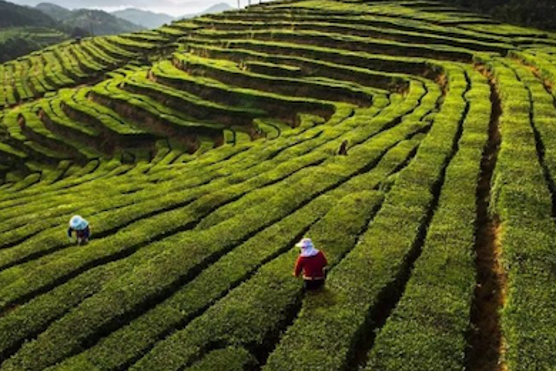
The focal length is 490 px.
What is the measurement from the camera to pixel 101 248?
16366mm

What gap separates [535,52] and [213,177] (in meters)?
28.4

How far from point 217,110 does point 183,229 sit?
2500 cm

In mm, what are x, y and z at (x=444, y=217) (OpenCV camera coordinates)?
(5363, 1039, 15760)

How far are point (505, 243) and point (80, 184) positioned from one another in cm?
2460

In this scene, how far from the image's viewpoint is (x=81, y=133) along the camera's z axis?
146 feet

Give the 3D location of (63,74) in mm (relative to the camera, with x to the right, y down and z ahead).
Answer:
(-31030, -15961, 71393)

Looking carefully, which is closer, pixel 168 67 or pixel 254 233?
pixel 254 233

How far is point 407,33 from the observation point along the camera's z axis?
48.8m

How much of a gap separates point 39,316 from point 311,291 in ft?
23.6

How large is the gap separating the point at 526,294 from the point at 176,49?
212ft

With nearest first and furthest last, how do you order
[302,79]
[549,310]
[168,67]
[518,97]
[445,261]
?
[549,310], [445,261], [518,97], [302,79], [168,67]

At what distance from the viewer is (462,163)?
19763mm

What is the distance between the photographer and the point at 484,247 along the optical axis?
47.7 feet

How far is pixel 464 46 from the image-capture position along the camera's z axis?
43.5m

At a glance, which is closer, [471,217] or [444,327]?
[444,327]

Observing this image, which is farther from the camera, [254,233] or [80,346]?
[254,233]

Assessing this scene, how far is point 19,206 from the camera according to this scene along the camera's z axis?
2503cm

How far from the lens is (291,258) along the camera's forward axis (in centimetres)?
1436

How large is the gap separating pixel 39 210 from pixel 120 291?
11421 mm

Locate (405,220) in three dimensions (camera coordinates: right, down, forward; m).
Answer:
(4.13, 1.13, 15.79)

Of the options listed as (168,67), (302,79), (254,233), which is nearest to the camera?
(254,233)

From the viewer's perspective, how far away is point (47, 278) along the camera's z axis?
48.2 feet
